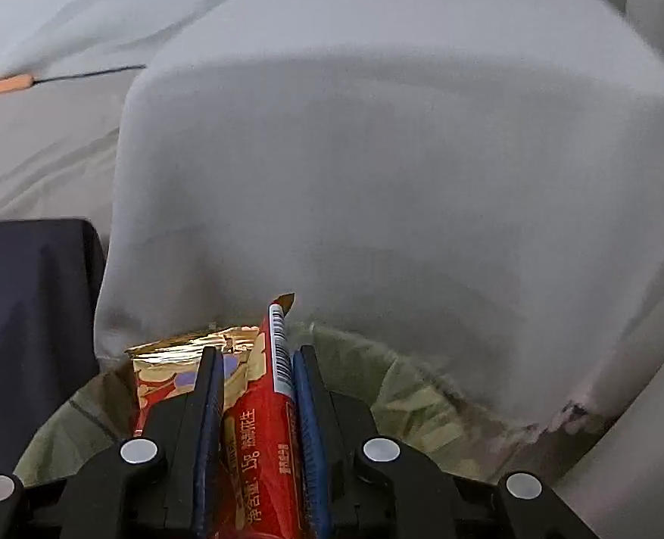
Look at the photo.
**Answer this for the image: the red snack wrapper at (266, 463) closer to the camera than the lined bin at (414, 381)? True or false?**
True

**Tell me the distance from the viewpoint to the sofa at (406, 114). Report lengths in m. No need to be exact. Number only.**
0.18

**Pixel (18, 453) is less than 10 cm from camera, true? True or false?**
False

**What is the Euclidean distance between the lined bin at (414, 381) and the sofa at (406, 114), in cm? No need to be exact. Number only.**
12

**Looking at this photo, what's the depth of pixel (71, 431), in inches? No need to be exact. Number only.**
8

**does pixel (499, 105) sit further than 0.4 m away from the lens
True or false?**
False

